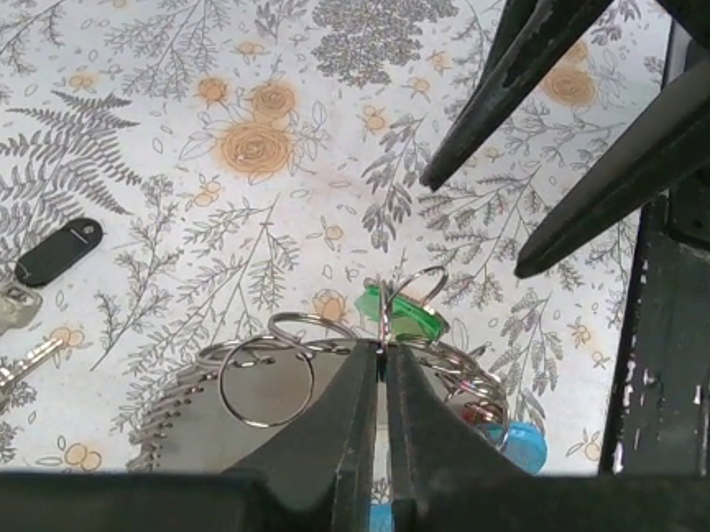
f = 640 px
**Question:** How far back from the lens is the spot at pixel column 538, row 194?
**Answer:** 38.4 centimeters.

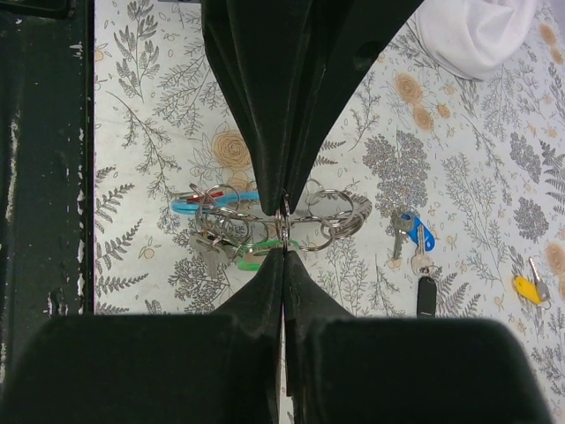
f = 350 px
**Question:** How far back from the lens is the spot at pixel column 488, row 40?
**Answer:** 42.4 centimeters.

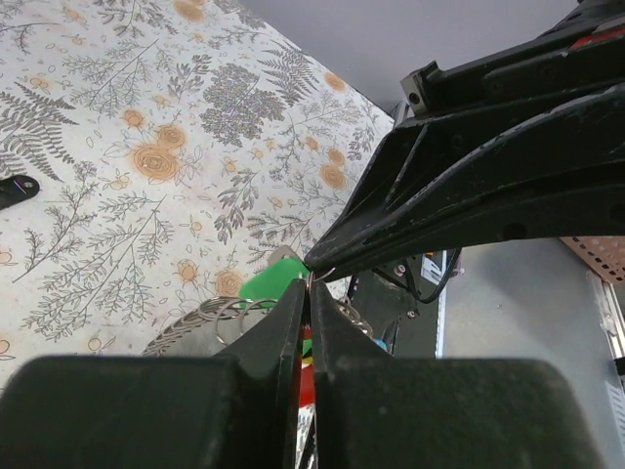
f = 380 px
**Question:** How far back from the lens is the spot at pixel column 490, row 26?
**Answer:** 58.4 centimeters.

